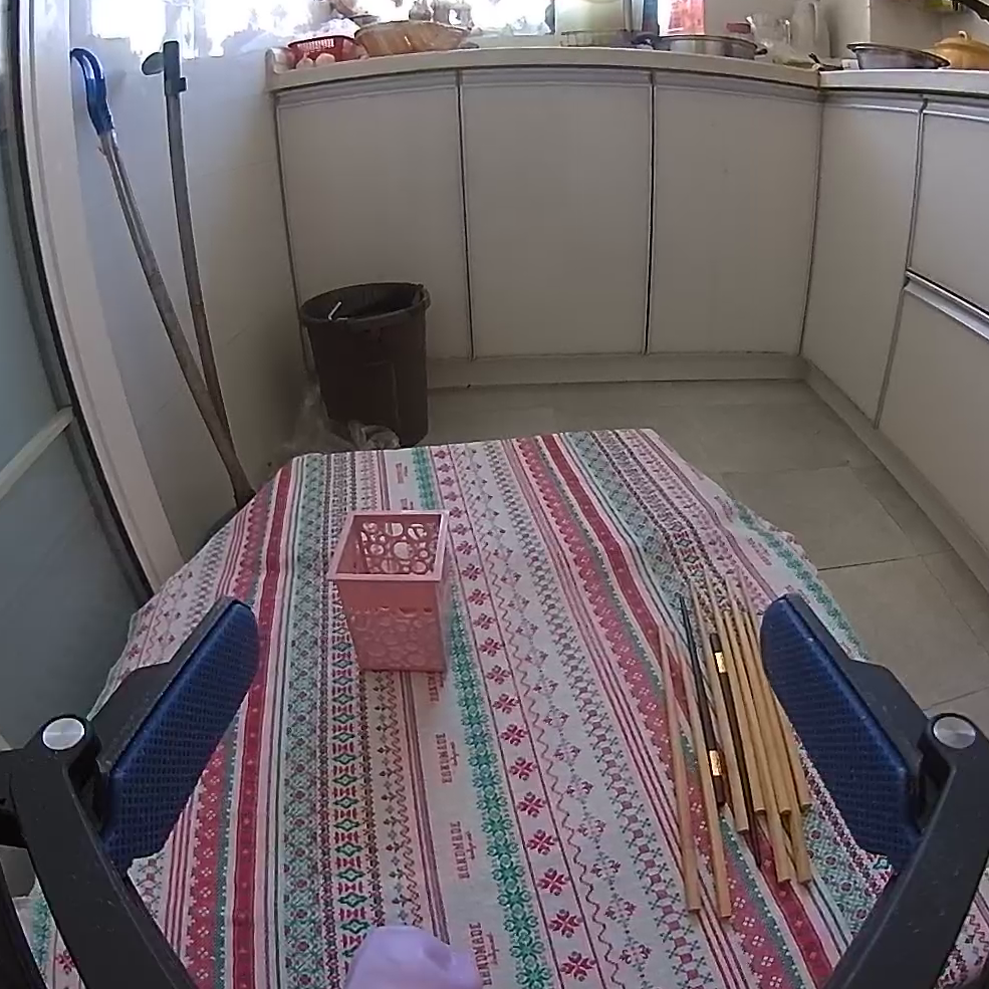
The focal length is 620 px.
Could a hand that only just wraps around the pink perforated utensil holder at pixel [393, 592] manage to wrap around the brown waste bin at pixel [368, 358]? no
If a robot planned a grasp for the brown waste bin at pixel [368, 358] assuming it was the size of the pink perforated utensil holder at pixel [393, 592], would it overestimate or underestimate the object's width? underestimate
